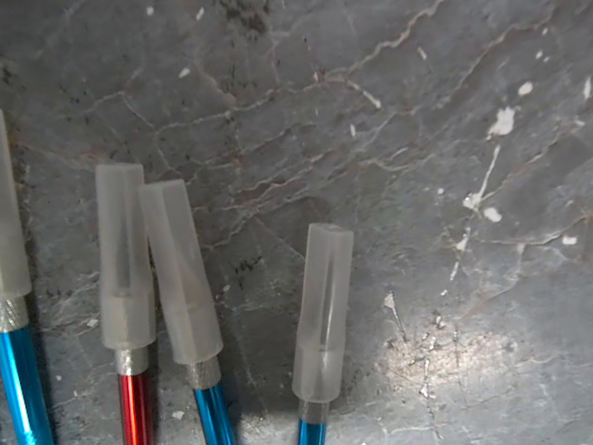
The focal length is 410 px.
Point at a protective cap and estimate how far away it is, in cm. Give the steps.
Location: (186, 296)
Edge pixels: (157, 276), (203, 267)
Size in pixels = √((203 - 157)² + (276 - 267)²) = 47 px
Physical size ≈ 1.1 cm
Depth = focal length × physical size / size in pixels = 410 × 1.1 / 47 = 9.6 cm
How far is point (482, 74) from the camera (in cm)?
9.1
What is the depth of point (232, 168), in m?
0.097
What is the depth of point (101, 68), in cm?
9.1
